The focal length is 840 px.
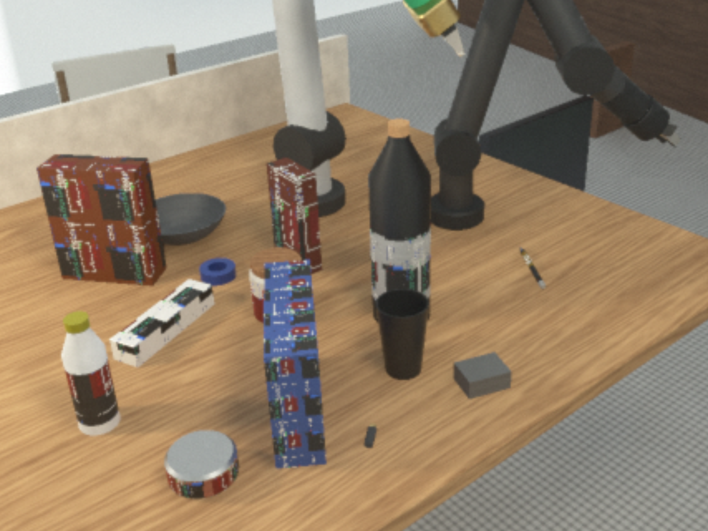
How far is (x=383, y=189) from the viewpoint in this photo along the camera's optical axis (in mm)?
1141

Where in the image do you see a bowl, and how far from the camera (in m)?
(188, 216), 1.582 m

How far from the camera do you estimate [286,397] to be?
95.9 cm

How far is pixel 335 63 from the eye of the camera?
2070mm

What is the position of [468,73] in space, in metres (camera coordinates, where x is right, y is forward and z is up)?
(0.193, 1.394, 0.322)

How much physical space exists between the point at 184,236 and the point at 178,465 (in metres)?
0.564

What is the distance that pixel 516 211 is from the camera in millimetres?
1569

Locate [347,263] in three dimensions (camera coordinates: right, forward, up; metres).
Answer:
(-0.011, 1.428, 0.004)

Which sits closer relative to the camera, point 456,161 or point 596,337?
point 596,337

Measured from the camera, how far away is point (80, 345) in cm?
101.7

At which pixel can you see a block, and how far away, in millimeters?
[481,375], 1105 millimeters

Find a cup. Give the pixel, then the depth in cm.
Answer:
(402, 331), 109.7 cm

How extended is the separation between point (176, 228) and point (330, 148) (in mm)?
324

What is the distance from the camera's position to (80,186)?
131.6 centimetres

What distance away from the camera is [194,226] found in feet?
5.118

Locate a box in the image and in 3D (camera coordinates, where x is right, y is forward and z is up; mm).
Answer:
[103,218], at (-402, 1337, 76)

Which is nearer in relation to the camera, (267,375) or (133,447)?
(267,375)

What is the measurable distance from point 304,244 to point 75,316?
441 mm

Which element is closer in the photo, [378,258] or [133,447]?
[133,447]

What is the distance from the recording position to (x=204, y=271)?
1.385 m

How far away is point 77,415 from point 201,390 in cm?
16.4
